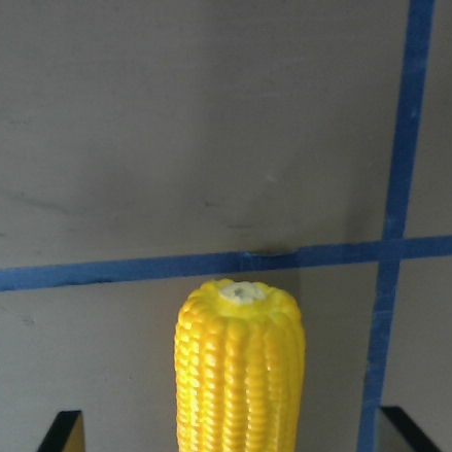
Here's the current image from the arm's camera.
| the corn at pixel (239,391) observed depth | 17.0 cm |
| the corn at pixel (239,391) horizontal offset from tool tip | Right by 0.6 cm |
| the corn at pixel (239,391) height off gripper centerline, wrist view | Up by 0.5 cm |
